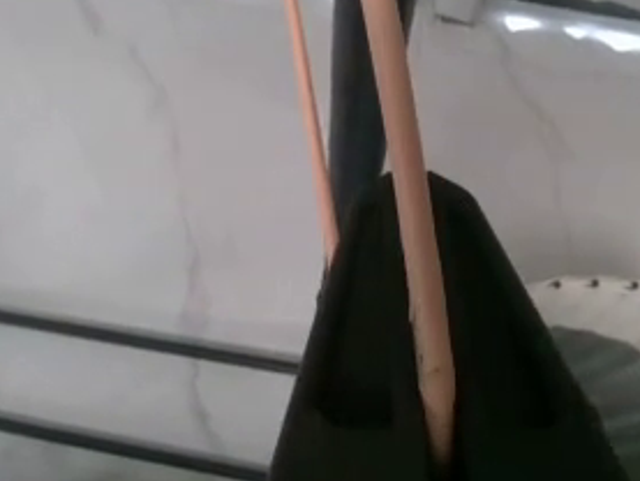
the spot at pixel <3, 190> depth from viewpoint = 119.5 centimetres
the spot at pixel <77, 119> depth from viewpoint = 123.3 centimetres
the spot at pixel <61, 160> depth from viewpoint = 121.0 centimetres
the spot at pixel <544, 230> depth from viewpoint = 118.4 centimetres
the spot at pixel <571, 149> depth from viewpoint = 122.6 centimetres
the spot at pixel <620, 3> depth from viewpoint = 126.9 centimetres
